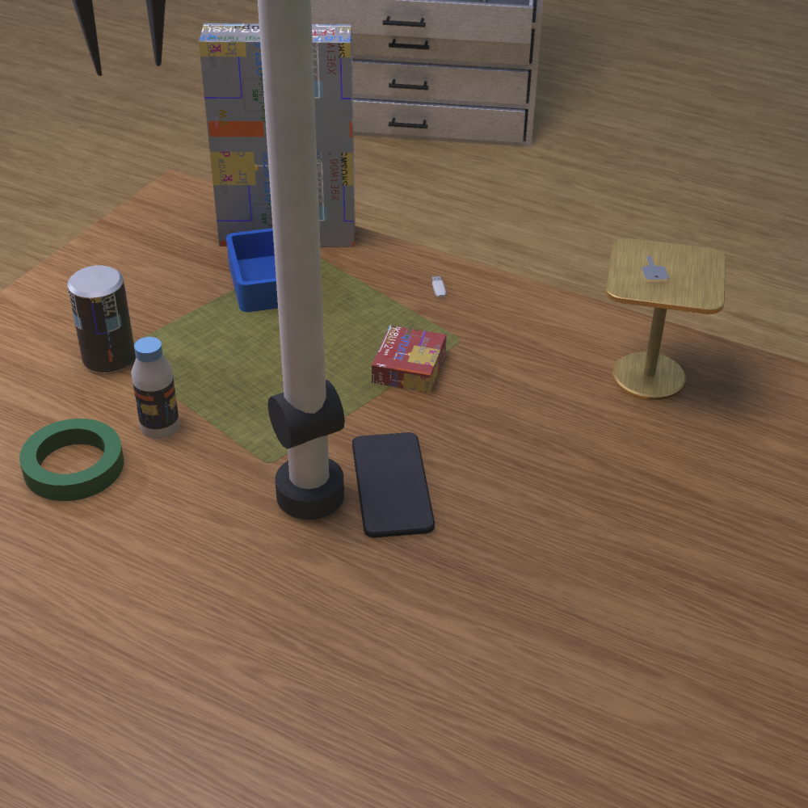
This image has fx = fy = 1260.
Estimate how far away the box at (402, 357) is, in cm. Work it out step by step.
Physical size ≈ 8.1 cm
Opposite edges: (376, 353), (441, 364)
Size in the image = √((441 - 376)² + (364 - 353)²) = 66 px
Distance = focal length × physical size / size in the image = 1260 × 8.1 / 66 = 154.6 cm
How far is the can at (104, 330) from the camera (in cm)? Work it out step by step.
Physical size ≈ 13.4 cm
Opposite edges: (92, 265), (113, 373)
Size in the image = √((113 - 92)² + (373 - 265)²) = 110 px
Distance = focal length × physical size / size in the image = 1260 × 13.4 / 110 = 153.5 cm
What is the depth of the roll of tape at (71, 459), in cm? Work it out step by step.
Physical size ≈ 10.9 cm
Opposite edges: (22, 469), (121, 449)
Size in the image = √((121 - 22)² + (469 - 449)²) = 101 px
Distance = focal length × physical size / size in the image = 1260 × 10.9 / 101 = 136.0 cm
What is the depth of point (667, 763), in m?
1.143
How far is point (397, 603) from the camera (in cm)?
128.5
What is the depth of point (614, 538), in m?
1.358
